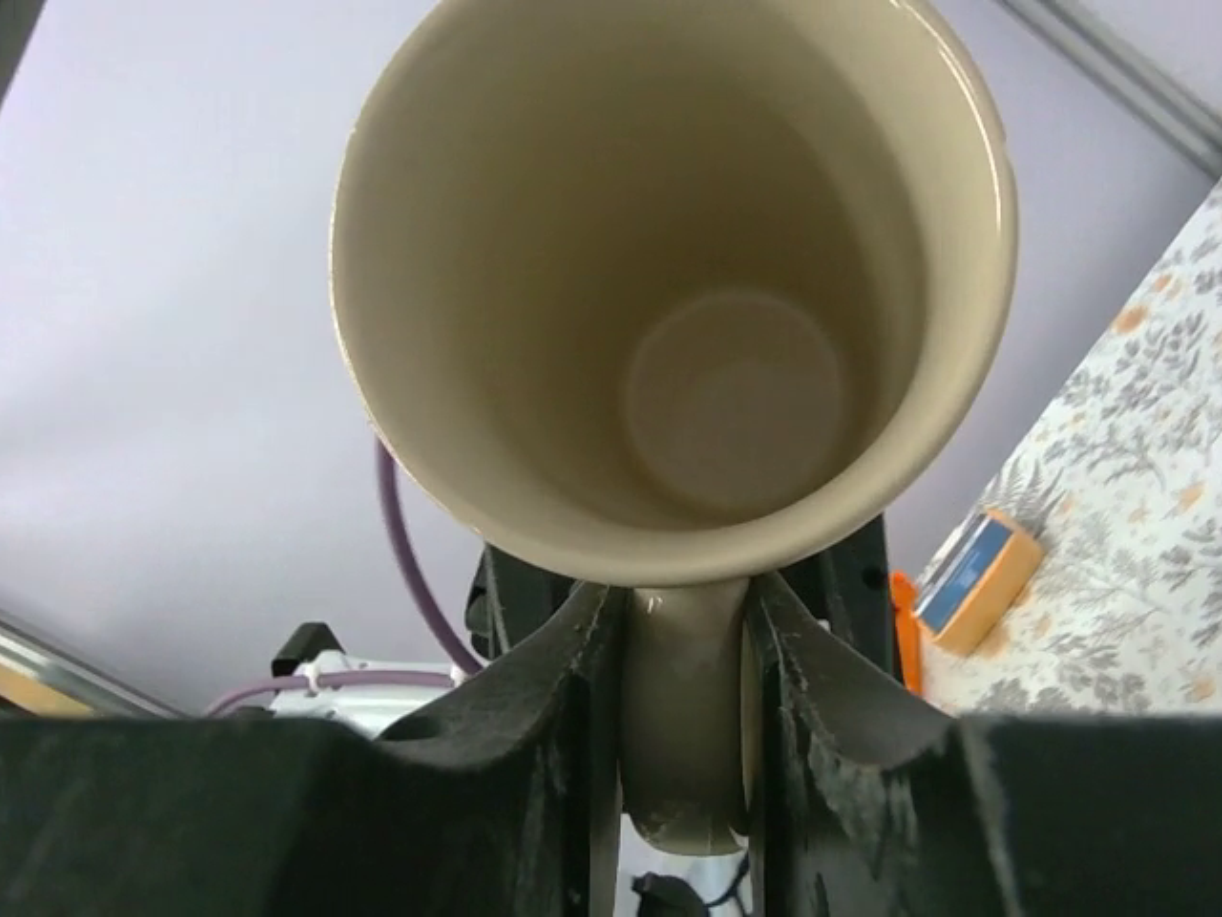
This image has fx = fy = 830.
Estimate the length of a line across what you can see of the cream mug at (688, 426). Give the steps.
True size ≈ 7.4 cm
Endpoints: (377, 426), (955, 426)
Apparent size = 955 − 377 = 578 px
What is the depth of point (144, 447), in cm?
78.6
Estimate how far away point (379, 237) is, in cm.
11.8
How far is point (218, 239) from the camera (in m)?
0.74
